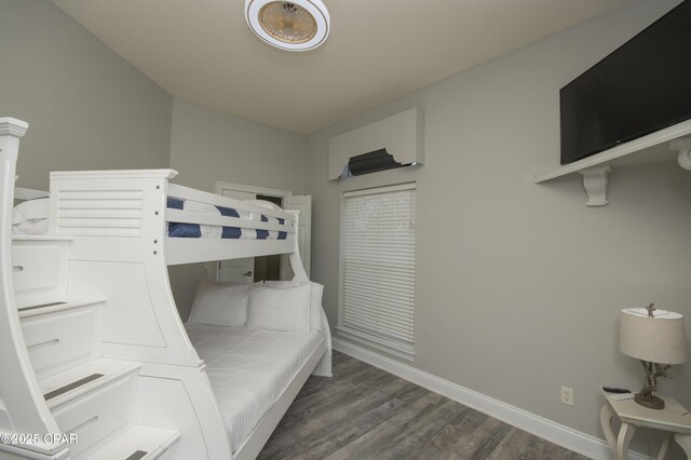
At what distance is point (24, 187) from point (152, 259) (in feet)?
4.18

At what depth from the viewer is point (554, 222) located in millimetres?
2061

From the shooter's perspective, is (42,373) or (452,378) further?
(452,378)

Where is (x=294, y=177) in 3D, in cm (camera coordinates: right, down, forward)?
(-70, -72, 414)

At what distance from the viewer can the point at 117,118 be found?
2.46 metres

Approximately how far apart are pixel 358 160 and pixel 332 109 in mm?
655

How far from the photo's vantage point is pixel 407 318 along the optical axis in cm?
302

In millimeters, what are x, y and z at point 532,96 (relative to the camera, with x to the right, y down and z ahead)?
(1343, -956, 2170)

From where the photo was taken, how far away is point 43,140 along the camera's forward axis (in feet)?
6.18

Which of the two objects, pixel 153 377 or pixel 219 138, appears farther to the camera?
pixel 219 138

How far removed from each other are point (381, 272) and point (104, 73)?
9.66ft

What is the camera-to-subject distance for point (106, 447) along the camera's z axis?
3.79ft

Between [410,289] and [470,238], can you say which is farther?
[410,289]

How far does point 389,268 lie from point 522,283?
4.29 feet

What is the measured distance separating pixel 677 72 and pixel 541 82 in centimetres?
91

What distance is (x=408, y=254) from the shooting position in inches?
120

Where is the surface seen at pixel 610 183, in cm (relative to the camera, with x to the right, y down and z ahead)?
(161, -29, 184)

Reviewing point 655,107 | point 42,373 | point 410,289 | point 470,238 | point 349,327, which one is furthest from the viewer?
point 349,327

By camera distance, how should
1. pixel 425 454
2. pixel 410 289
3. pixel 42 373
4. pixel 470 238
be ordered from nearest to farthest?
pixel 42 373, pixel 425 454, pixel 470 238, pixel 410 289

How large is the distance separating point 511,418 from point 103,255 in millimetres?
2729

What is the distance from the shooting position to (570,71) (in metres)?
2.00

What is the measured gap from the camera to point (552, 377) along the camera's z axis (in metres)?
2.04

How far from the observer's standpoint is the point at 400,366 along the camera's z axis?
2.98 meters
